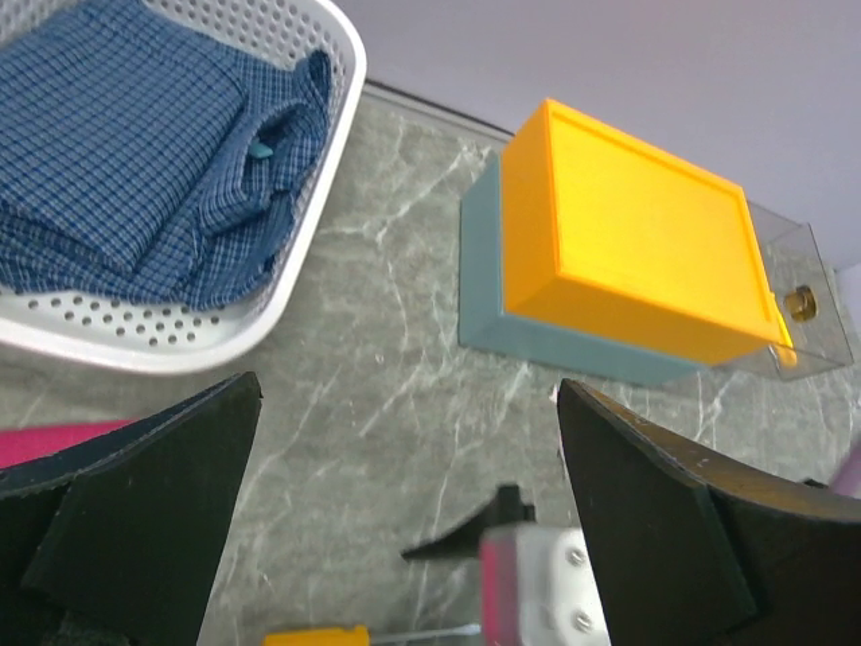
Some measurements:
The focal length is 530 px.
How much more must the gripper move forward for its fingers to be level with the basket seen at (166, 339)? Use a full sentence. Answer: Depth-wise, along the approach, the basket lies in front of the fingers by 14.2 centimeters.
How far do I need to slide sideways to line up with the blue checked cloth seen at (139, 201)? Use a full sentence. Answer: The lateral shift required before the jaws line up with the blue checked cloth is 18.8 centimeters left.
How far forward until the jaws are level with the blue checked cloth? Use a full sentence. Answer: The forward distance from the fingertips along the gripper's axis to the blue checked cloth is 19.9 centimeters.
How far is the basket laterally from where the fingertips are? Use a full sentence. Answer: Centering the tool tip on the basket calls for a sideways translation of 17.9 centimeters left.
